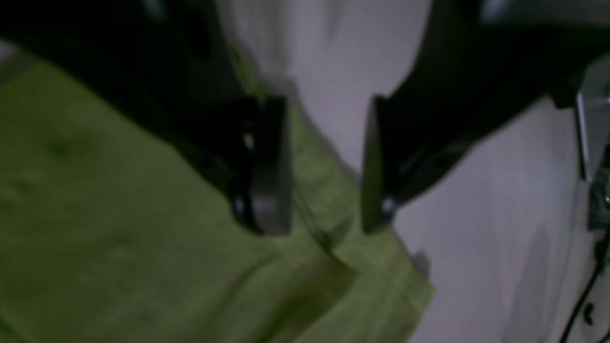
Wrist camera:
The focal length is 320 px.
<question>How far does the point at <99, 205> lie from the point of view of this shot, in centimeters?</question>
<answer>~11.9 cm</answer>
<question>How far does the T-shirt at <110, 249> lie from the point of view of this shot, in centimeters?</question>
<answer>~12.1 cm</answer>
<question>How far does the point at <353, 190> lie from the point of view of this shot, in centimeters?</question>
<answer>~19.7 cm</answer>
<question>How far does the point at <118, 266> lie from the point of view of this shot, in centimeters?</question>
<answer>~12.3 cm</answer>
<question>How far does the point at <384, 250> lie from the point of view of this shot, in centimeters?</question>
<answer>~22.0 cm</answer>
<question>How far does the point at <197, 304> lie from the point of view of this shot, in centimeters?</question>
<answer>~14.0 cm</answer>
